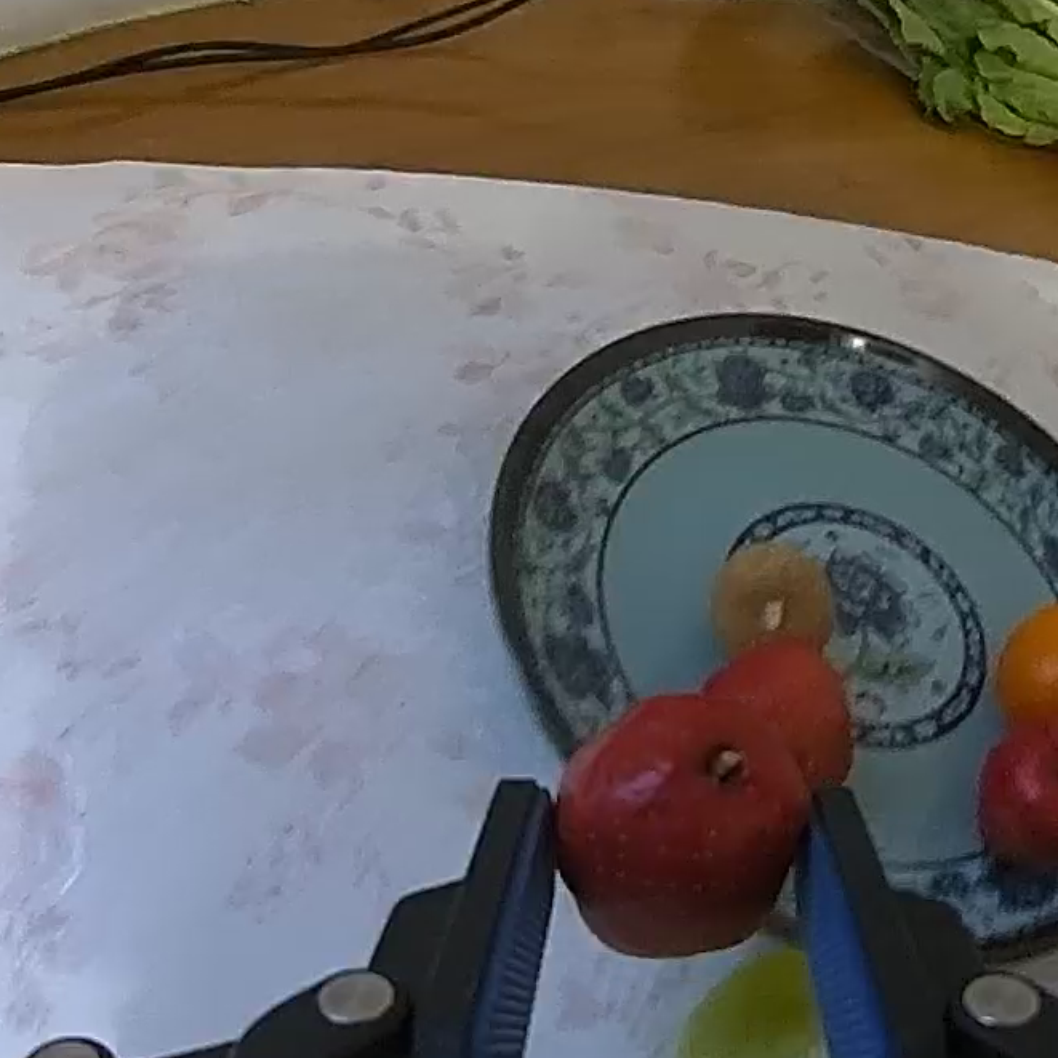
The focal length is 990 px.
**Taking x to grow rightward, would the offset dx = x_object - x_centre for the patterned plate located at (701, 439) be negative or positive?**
Positive

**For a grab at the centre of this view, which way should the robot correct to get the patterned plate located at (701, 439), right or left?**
Right

